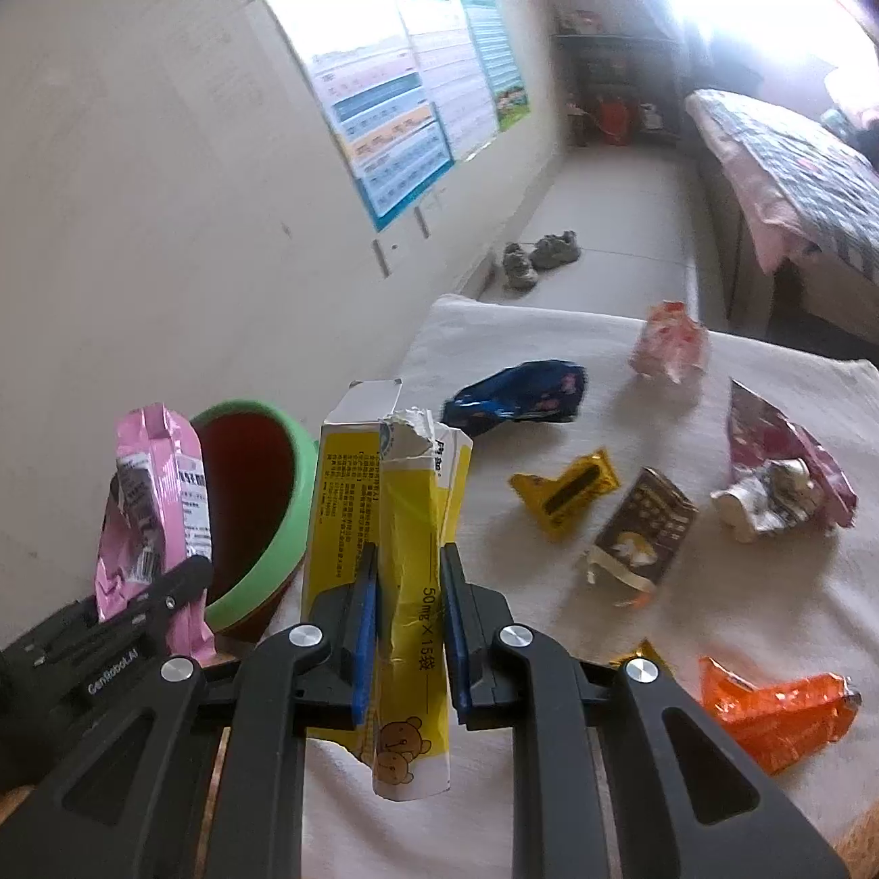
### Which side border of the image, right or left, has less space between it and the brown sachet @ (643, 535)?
right

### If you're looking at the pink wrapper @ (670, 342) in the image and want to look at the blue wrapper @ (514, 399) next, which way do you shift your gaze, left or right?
left

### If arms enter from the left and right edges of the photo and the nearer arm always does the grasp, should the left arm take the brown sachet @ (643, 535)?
no

